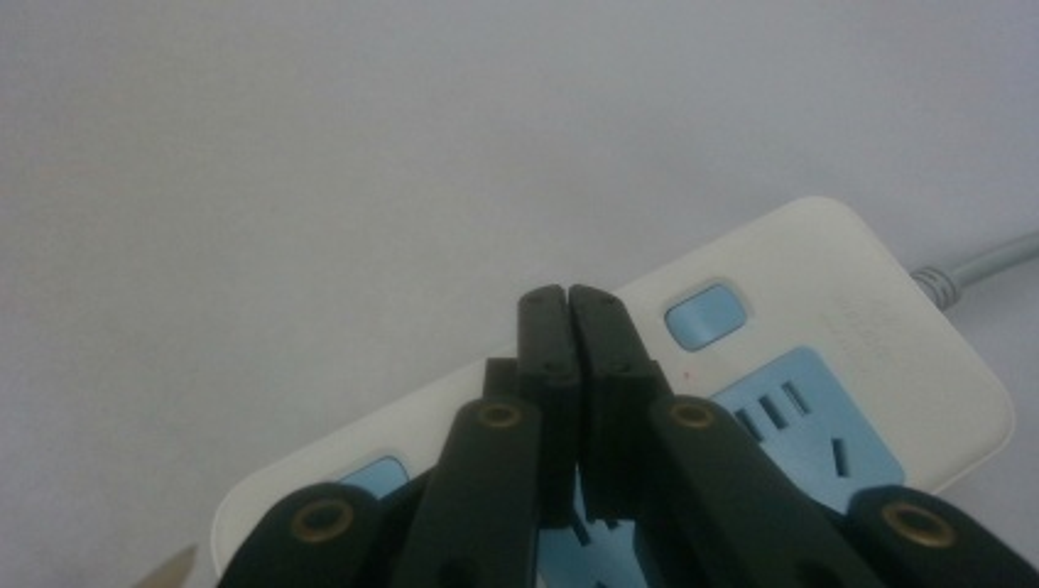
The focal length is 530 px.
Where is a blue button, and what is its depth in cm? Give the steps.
Location: (704, 317)
Endpoints: (674, 334), (739, 299)
Apparent size = √((739 − 674)² + (334 − 299)²) = 74 px
True size ≈ 1.8 cm
Depth = focal length × true size ÷ apparent size = 530 × 1.8 ÷ 74 = 12.9 cm
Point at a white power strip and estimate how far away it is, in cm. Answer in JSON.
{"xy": [795, 287], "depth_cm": 12.5}
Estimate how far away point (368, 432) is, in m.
0.114
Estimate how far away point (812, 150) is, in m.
0.175
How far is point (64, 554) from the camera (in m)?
0.131
